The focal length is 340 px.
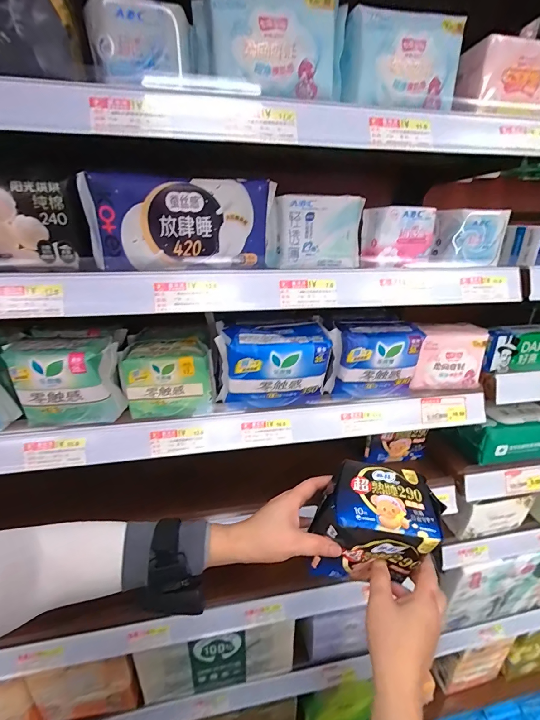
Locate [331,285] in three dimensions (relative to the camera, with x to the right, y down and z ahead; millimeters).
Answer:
(68, -83, 373)

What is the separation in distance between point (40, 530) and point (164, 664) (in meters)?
0.471

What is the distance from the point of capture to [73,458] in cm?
39.2

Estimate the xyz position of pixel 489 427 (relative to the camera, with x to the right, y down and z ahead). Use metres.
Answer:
(0.359, 0.110, 0.550)

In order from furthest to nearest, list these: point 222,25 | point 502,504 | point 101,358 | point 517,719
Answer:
1. point 502,504
2. point 517,719
3. point 101,358
4. point 222,25

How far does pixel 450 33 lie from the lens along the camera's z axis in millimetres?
317

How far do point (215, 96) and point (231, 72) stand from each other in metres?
0.023

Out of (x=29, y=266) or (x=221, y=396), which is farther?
(x=221, y=396)

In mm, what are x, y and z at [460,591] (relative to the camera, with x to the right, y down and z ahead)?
(383, 465, 676)

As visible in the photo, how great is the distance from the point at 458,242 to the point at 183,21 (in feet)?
1.154

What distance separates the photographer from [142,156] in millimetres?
342

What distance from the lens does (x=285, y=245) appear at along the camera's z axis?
1.225ft

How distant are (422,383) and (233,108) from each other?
0.405 m

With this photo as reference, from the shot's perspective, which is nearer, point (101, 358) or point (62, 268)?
point (62, 268)

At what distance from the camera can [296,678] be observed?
2.270ft

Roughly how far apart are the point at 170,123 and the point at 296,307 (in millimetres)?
202

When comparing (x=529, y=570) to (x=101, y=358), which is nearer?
(x=101, y=358)

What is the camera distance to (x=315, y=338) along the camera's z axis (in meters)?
0.407

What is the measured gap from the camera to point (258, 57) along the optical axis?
11.61 inches

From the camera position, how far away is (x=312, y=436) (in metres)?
0.441

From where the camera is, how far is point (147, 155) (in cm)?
34.4

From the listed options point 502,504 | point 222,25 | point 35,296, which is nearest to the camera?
point 222,25

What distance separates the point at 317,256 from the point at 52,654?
71.0 cm
